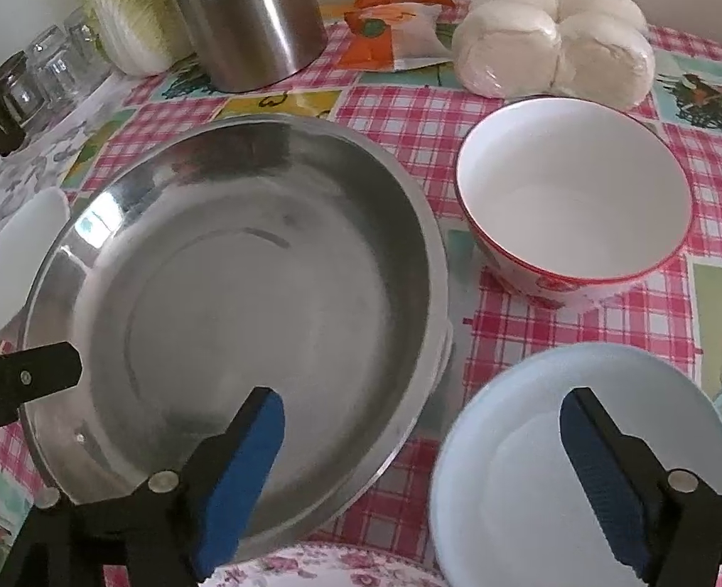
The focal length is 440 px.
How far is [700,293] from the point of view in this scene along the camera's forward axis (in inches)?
7.47

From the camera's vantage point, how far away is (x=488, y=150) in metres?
0.202

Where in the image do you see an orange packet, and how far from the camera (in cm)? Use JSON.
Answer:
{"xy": [400, 25], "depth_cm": 29.5}

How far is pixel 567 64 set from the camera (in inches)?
9.49

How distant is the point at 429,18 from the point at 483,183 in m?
0.202

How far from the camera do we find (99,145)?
0.377m

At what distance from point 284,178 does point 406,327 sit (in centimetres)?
11.4

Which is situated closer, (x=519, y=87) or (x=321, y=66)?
(x=519, y=87)

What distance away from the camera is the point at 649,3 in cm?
31.8

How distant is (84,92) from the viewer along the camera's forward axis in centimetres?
43.7

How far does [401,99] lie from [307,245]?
15.7 cm

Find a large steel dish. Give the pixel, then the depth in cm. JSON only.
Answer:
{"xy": [236, 303], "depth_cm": 21.8}

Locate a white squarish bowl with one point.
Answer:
(20, 253)

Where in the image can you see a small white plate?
[578, 487]

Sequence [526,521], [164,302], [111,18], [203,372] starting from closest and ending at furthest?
[526,521], [203,372], [164,302], [111,18]

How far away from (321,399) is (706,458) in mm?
160

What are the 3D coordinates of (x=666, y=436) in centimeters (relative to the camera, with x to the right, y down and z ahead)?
(11.6, 5.8, 13.2)

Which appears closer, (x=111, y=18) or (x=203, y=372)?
(x=203, y=372)

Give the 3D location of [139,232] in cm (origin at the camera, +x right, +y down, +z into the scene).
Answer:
(-13.4, -3.5, 23.7)

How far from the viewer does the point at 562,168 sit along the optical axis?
0.219 m

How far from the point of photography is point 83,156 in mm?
379
